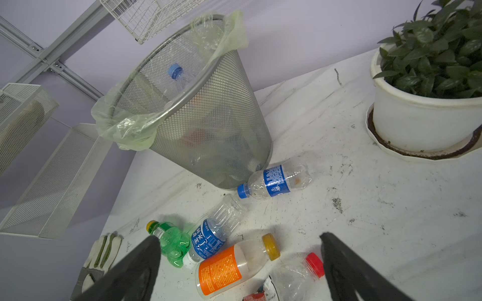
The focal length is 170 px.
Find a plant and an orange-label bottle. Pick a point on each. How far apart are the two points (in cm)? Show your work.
Plant: pixel (432, 66), depth ~ 21.9 cm
Orange-label bottle: pixel (220, 273), depth ~ 30.0 cm
Difference in the image plane ~ 42.0 cm
Depth difference = 30.0 - 21.9 = 8.1 cm
Straight-line distance = sqrt(difference in the image plane**2 + depth difference**2) = sqrt(42.0**2 + 8.1**2) = 42.8 cm
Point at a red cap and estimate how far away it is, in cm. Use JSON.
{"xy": [313, 260], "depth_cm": 27.4}
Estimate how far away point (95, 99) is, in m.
0.692
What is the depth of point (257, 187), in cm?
35.7
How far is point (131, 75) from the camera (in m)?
0.362
